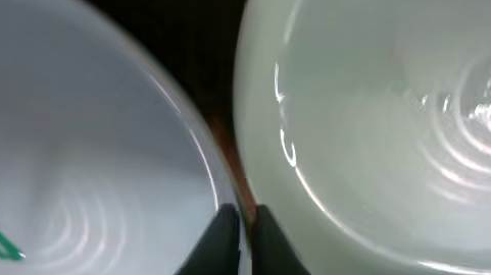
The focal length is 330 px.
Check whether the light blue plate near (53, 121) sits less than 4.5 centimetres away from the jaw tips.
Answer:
No.
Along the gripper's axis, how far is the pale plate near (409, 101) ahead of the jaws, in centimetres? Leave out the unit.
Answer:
2.8
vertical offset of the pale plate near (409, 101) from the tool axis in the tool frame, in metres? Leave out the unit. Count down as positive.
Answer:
-0.025
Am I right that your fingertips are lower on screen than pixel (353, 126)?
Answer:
Yes.
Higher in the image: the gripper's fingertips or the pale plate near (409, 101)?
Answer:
The pale plate near (409, 101).
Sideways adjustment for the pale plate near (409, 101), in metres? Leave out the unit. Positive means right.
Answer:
+0.056
